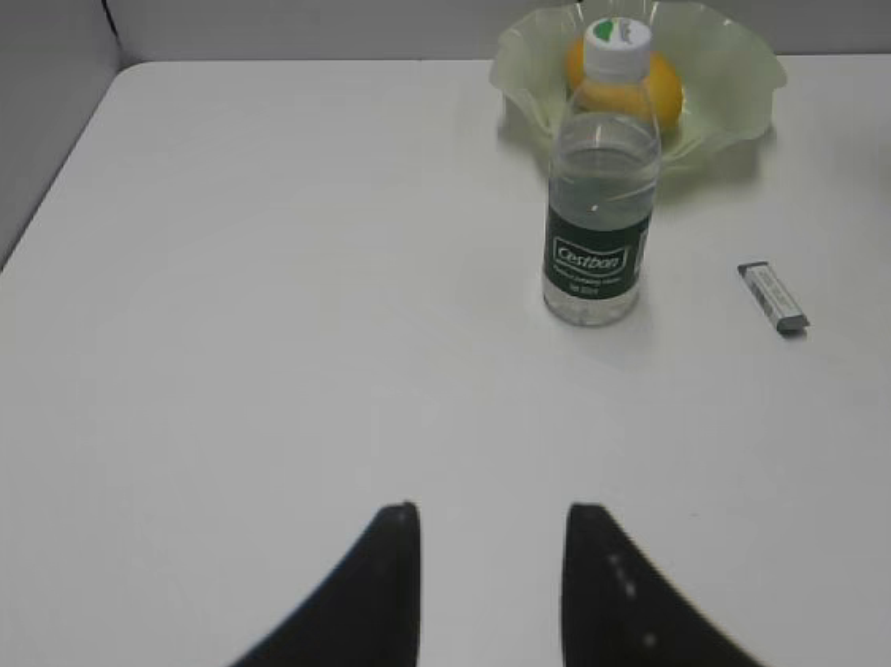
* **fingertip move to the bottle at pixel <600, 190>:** 61 mm to the right, 10 mm up and 306 mm forward.
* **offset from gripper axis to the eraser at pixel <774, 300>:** 178 mm to the right and 64 mm down.
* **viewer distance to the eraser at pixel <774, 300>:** 475 mm.
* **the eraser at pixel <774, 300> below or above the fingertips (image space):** Above.
